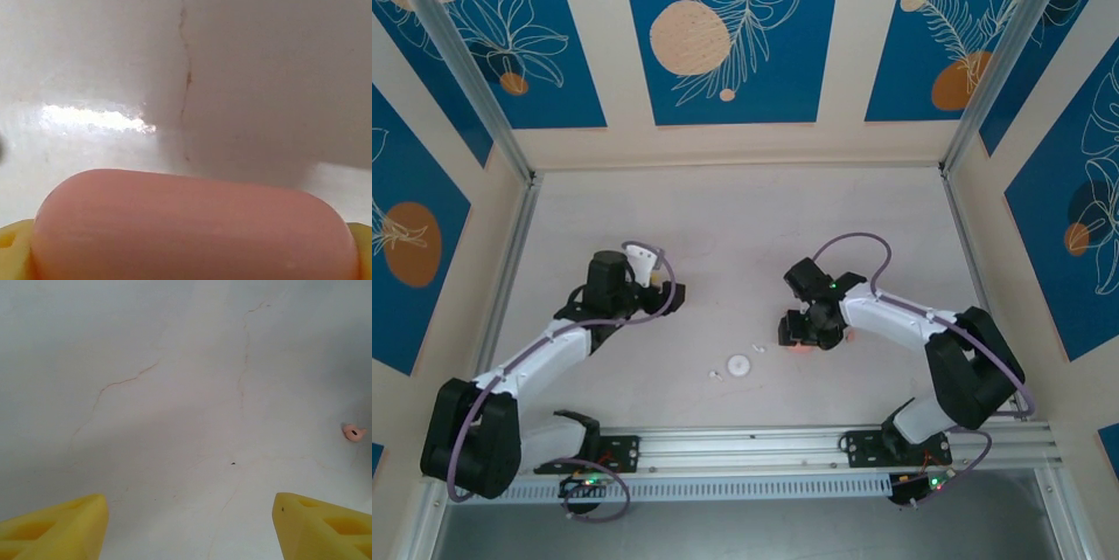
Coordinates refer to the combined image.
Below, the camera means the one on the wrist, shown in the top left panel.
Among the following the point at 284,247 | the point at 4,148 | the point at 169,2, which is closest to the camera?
the point at 284,247

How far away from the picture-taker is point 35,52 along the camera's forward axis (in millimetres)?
118

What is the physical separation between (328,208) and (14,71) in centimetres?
9.2

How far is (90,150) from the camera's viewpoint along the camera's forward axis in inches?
5.08

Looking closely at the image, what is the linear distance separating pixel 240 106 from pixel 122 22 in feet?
0.121

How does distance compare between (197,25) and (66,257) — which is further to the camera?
(197,25)

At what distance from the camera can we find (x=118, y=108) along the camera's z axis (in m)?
0.120

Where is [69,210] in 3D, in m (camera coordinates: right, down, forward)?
(-0.019, 0.011, 0.072)

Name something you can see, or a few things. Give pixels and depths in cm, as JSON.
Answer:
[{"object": "salmon-pink charging case", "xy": [194, 254], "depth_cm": 7.0}]

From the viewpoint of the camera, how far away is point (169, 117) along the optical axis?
0.118 metres

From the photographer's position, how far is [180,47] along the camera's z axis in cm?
10.8

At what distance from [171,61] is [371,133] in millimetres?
53

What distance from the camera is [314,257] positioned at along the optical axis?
71mm

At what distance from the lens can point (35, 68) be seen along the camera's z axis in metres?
0.120

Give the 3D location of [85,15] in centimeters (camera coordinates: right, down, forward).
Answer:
(-2.6, -3.2, 11.0)

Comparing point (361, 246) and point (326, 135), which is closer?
point (361, 246)

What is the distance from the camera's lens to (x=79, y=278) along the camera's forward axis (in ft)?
0.235

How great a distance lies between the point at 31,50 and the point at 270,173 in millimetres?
73
